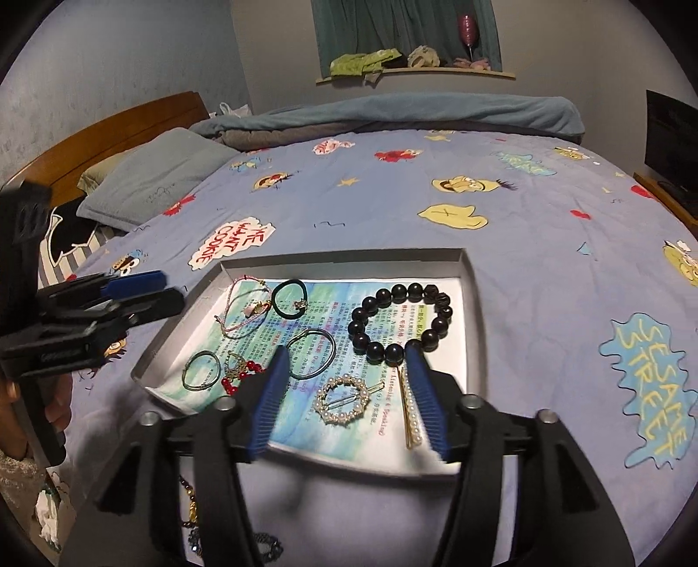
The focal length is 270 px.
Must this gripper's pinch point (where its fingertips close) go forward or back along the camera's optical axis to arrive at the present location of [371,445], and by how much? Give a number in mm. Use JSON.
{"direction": "forward", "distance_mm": 20}

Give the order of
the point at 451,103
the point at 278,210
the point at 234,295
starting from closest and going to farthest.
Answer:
1. the point at 234,295
2. the point at 278,210
3. the point at 451,103

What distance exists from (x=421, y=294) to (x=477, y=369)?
0.095 m

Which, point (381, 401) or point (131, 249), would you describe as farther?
point (131, 249)

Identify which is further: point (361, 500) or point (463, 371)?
point (463, 371)

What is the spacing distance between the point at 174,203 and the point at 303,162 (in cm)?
43.5

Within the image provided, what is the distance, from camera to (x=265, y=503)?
12.5 centimetres

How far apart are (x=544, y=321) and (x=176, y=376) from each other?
0.353 metres

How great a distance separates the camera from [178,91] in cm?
115.2

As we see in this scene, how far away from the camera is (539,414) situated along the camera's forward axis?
0.062 m

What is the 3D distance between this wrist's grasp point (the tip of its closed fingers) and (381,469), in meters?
0.059

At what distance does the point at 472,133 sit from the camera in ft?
2.532

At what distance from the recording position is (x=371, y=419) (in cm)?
16.5

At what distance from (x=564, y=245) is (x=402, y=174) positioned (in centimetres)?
35.8

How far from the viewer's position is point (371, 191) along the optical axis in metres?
0.471

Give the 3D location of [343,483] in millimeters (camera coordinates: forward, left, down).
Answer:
(130, 1, 119)

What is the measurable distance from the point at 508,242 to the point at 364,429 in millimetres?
263

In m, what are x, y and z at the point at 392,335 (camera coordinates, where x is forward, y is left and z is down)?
(0.216, -0.039, 0.040)

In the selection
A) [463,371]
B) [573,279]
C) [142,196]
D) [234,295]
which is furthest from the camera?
[142,196]

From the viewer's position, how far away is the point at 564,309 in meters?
0.185

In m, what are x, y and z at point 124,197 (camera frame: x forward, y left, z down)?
(0.640, 0.743, -0.298)

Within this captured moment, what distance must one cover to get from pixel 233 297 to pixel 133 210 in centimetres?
68.0

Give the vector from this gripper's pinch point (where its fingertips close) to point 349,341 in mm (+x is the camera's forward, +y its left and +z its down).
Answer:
(94, -3, 10)

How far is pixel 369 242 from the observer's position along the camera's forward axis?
33.6 centimetres

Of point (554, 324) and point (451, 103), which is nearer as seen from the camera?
point (554, 324)

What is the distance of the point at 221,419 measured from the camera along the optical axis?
0.217 feet

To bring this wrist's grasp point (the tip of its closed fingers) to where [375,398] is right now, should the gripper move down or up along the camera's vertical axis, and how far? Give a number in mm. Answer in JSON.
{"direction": "down", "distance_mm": 43}
